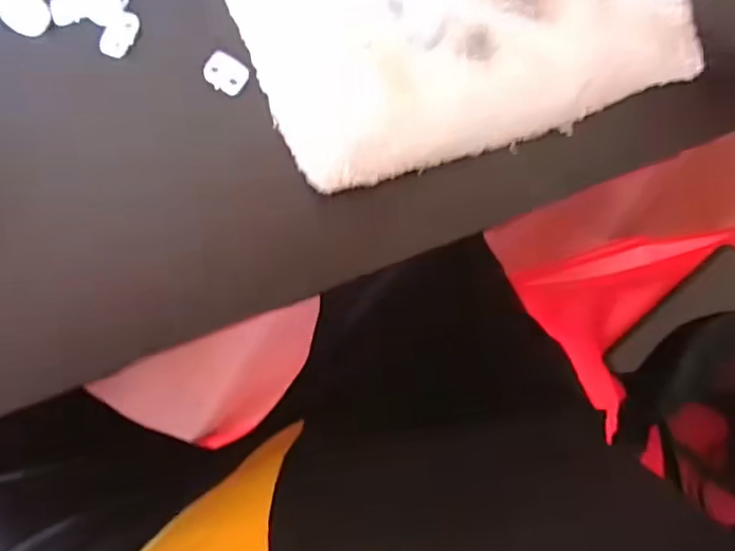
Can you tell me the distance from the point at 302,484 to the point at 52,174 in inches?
11.30

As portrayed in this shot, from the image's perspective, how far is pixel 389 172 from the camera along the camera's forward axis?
0.908ft

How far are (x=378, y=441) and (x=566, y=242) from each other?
2.619 feet

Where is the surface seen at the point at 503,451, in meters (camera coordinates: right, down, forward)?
(0.100, 0.129, 0.464)

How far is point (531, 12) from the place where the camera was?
0.920 ft

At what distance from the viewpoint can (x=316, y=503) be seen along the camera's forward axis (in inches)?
18.35

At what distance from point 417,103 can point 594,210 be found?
0.922 m

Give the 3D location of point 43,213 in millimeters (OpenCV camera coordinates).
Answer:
(-149, -28, 291)

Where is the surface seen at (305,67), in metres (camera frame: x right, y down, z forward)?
(-0.027, -0.090, 0.272)

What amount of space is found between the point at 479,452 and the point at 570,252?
0.773 metres

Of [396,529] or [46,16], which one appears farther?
[396,529]

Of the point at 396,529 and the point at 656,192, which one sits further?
the point at 656,192

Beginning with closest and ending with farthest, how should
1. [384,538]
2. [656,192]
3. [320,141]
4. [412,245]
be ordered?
[320,141], [412,245], [384,538], [656,192]

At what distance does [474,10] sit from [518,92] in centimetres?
4.2

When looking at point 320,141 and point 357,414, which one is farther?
point 357,414

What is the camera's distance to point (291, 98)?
27.0cm

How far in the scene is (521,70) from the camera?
27.7 centimetres

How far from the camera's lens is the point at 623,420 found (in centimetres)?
54.0

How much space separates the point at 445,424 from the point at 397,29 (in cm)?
30.2

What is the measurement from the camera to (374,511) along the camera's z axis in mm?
464

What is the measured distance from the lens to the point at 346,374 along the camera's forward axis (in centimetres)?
49.1

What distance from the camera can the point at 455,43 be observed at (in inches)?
10.86

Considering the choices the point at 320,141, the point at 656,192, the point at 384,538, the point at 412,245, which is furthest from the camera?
the point at 656,192
